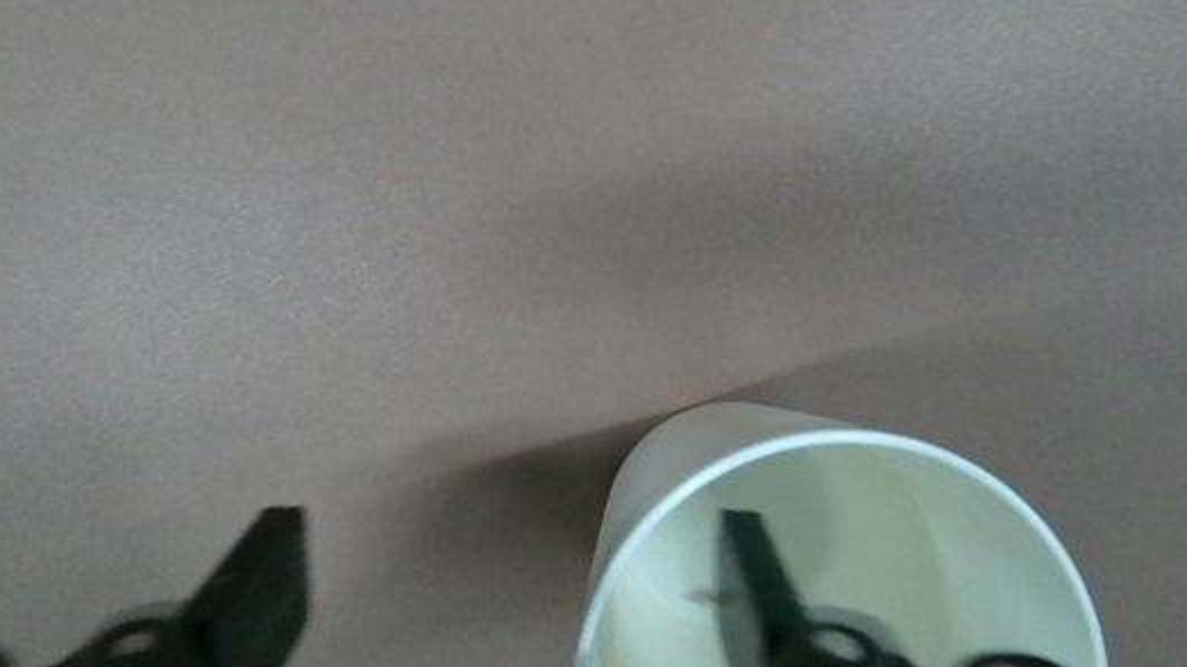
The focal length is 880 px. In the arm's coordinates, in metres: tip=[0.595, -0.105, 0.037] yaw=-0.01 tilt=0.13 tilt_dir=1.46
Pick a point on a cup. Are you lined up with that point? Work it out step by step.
Cup: pixel (904, 543)
Going straight down, the gripper lands at: (520, 512)
Error right in the picture ≈ 0.086 m
Error up in the picture ≈ -0.005 m
Picture right, in the arm's axes = (cos(yaw), sin(yaw)) = (cos(-0.01), sin(-0.01)) = (1.000, -0.010)
Picture up, in the arm's axes = (-sin(yaw), cos(yaw)) = (0.010, 1.000)
Move = error right × picture right + error up × picture up = 0.086 × (1.000, -0.010) + (-0.005) × (0.010, 1.000) = (0.086, -0.006) m
New position = tip + move = (0.595, -0.105) + (0.086, -0.006) = (0.681, -0.111) m
Distance to move = √(0.086² + (-0.006)²) = 0.086 m
Lined up (within 0.02 m)? 0.086 ≥ 0.02, so no
